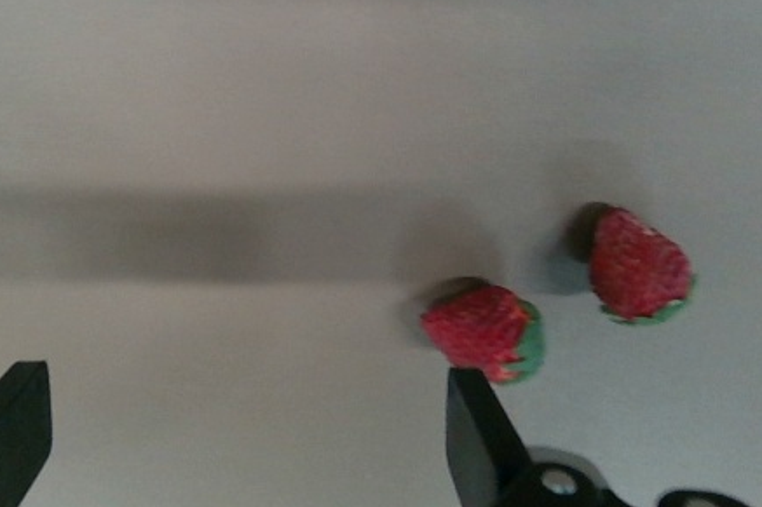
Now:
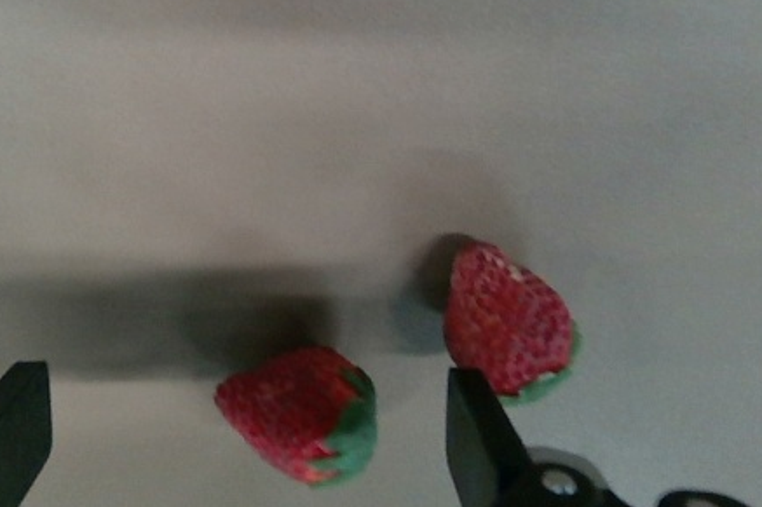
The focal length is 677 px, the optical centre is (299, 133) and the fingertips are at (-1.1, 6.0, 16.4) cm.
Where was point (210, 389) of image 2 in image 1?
[411, 319]
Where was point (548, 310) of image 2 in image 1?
[673, 256]
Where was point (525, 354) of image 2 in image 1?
[659, 286]
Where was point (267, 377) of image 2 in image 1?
[464, 307]
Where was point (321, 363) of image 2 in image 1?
[504, 298]
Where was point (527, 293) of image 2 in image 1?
[657, 244]
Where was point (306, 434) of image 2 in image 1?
[497, 346]
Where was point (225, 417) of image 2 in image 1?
[433, 335]
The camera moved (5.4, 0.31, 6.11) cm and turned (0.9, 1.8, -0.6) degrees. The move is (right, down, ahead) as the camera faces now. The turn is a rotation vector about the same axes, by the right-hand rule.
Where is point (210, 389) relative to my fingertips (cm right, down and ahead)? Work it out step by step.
Same point in image 1: (411, 319)
Lens distortion: small
Without the rotation = (411, 319) rotated by (-0.9, -1.8, 0.6) degrees = (388, 331)
Parallax in x = 388 - 210 = 178 px
Pixels from centre = 388 - 299 = 89 px
Depth = (focal length * move right - pixels from centre * move ahead) / parallax = (677 * 5.4 - 89 * 6.11) / 178 = (3655.8 - 543.79) / 178 = 3112.01 / 178 = 17.5 cm
Right of the camera = (x - centre x) * depth / focal length = (210 - 299) * 17.5 / 677 = -2.3 cm
Down from the camera = (y - centre y) * depth / focal length = (389 - 133) * 17.5 / 677 = 6.6 cm
From the fingertips = (right, down, depth) - fingertips = (-2.3, 6.6, 17.5) - (-1.1, 6.0, 16.4) = (-1.2, 0.6, 1.1) cm
Would the fingertips close on that exact spot? maybe
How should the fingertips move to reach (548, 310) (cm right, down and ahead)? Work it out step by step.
Same point in image 1: (673, 256)
Lens distortion: small
Without the rotation = (673, 256) rotated by (-0.9, -1.8, 0.6) degrees = (645, 269)
Parallax in x = 645 - 548 = 97 px
Pixels from centre = 645 - 299 = 346 px
Depth = (focal length * move right - pixels from centre * move ahead) / parallax = (677 * 5.4 - 346 * 6.11) / 97 = (3655.8 - 2114.06) / 97 = 1541.74 / 97 = 15.9 cm
Right of the camera = (x - centre x) * depth / focal length = (548 - 299) * 15.9 / 677 = 5.8 cm
Down from the camera = (y - centre y) * depth / focal length = (310 - 133) * 15.9 / 677 = 4.2 cm
From the fingertips = (right, down, depth) - fingertips = (5.8, 4.2, 15.9) - (-1.1, 6.0, 16.4) = (6.9, -1.8, -0.5) cm
Would the fingertips close on that exact spot? no
